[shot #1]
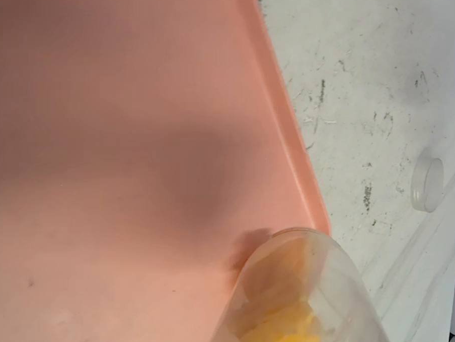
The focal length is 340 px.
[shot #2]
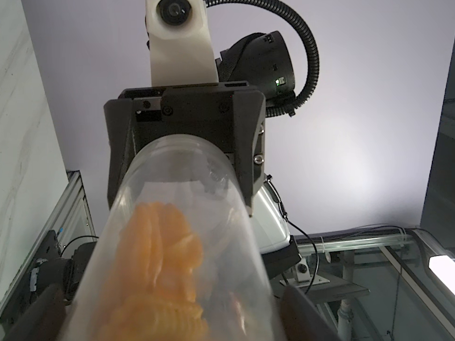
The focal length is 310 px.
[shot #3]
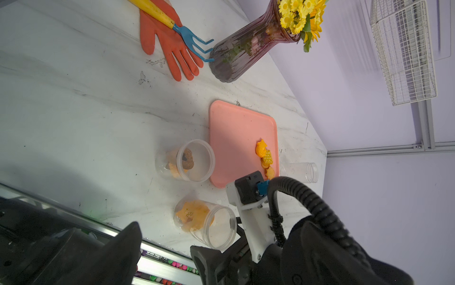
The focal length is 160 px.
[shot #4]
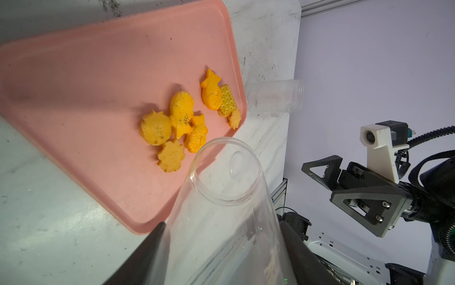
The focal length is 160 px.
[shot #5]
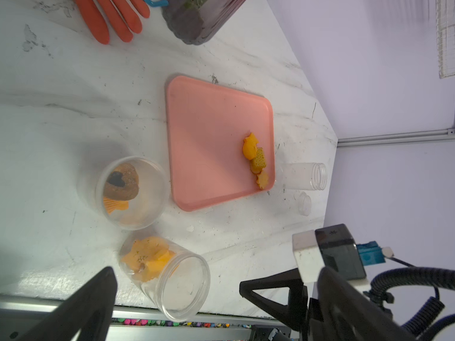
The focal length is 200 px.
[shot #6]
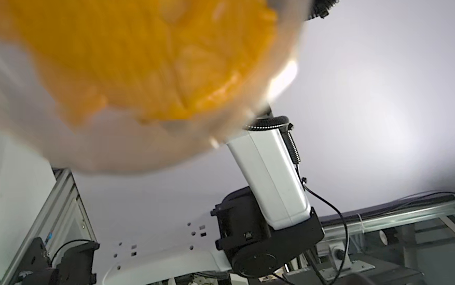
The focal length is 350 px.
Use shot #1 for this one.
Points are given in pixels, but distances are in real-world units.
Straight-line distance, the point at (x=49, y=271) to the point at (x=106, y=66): 8.1 cm.
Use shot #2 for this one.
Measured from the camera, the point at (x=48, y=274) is 53.9 cm away.
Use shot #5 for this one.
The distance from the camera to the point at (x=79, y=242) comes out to 25.0 cm.
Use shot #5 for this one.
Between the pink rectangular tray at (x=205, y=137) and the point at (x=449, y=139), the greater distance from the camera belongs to the point at (x=449, y=139).
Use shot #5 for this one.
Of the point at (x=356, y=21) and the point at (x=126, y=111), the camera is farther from the point at (x=356, y=21).
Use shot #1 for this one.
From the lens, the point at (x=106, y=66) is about 15.7 cm away.
